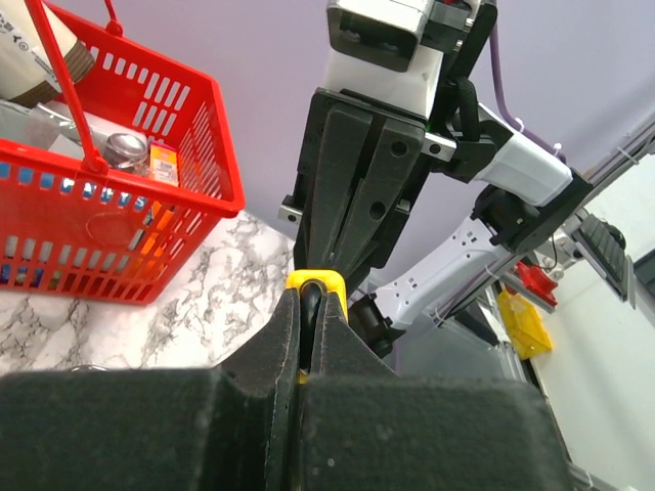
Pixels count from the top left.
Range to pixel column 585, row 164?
about 29.4 inches
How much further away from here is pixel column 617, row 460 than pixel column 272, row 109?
about 52.7 inches
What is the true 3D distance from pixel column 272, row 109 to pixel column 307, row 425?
about 31.4 inches
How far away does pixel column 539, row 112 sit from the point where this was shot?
about 27.6 inches
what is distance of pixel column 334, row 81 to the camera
about 8.3 inches
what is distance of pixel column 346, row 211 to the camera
about 8.3 inches
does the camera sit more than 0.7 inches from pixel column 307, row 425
yep
